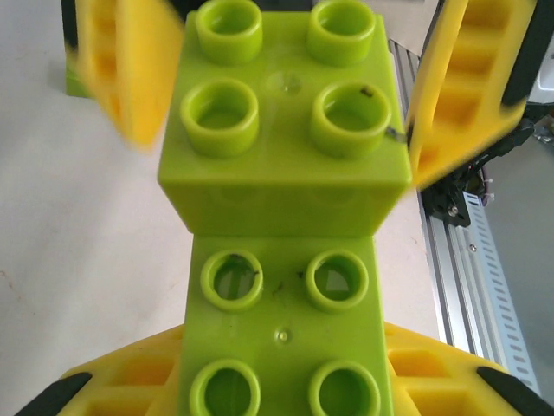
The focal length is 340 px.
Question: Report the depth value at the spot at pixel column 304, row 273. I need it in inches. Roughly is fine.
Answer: Looks like 2 in.

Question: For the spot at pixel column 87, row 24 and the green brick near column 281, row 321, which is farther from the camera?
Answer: It's the spot at pixel column 87, row 24.

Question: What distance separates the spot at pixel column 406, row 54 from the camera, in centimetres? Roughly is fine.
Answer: Estimated at 65 cm.

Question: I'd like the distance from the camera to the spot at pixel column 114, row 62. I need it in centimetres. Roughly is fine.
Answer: Roughly 12 cm from the viewpoint.

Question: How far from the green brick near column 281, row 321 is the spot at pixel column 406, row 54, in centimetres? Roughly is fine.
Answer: Just about 72 cm.

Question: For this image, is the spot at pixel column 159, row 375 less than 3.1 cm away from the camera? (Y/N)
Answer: N.

